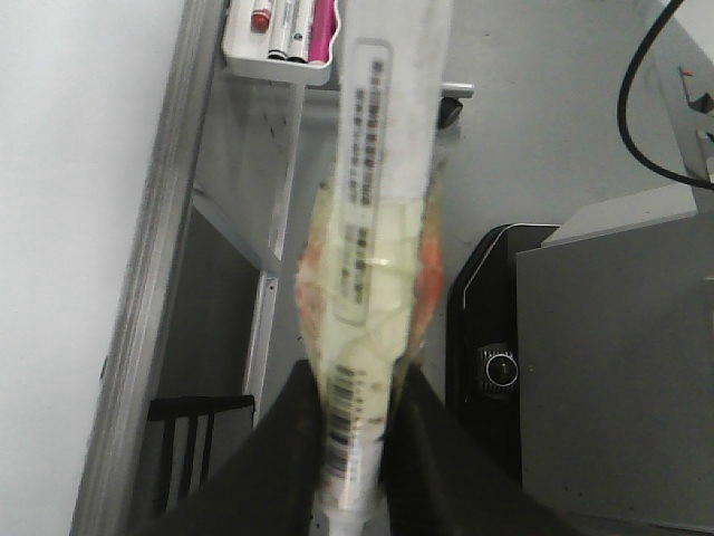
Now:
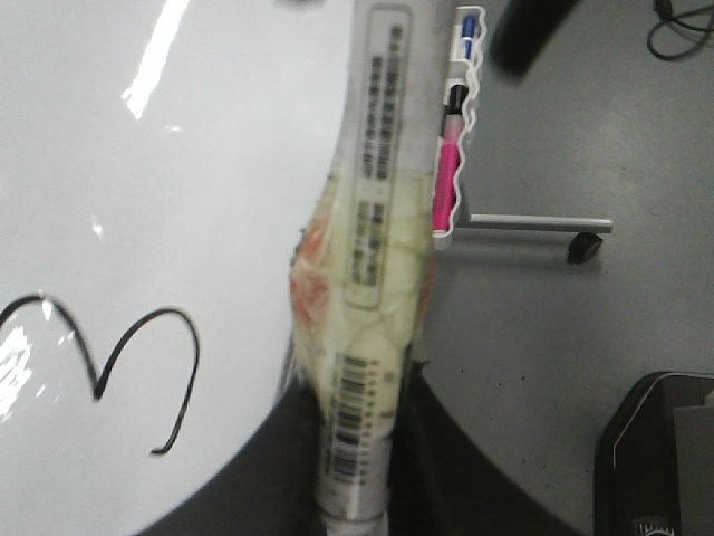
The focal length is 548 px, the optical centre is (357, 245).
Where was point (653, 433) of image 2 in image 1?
[497, 277]
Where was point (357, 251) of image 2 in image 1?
moved
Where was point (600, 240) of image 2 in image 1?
[461, 105]
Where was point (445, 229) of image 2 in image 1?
[324, 60]
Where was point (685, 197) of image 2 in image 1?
[537, 65]
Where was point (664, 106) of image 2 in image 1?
out of view
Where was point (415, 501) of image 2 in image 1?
on the gripper
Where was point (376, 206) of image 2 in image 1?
moved
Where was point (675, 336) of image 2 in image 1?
[519, 195]
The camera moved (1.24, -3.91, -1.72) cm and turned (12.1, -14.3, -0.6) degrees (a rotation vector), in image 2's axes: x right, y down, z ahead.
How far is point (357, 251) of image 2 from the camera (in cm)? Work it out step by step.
Same point in image 1: it moved, so can't triangulate
Depth ≈ 8.6 cm
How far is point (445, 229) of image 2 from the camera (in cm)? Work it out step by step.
Same point in image 1: (324, 60)
Lens distortion: small
With the camera's turn undone = (324, 60) rotated by (-12.1, 14.3, 0.6) degrees = (462, 181)
Disparity in y = 181 - 229 = -48 px
Pixels from centre = 181 - 245 = -64 px
Depth = (focal length · move down - pixels from centre · move ahead) / disparity = (548 · (-3.91) - (-64) · (-1.72)) / (-48) = (-2142.68 - 110.08) / (-48) = -2252.76 / (-48) = 46.9 cm
